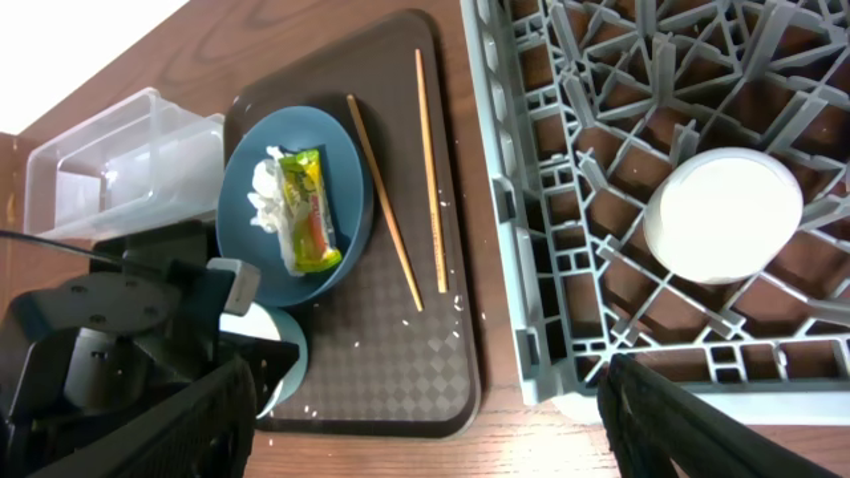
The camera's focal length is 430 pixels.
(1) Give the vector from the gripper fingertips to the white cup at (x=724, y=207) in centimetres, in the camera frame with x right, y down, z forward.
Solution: (15.0, -4.9, 11.6)
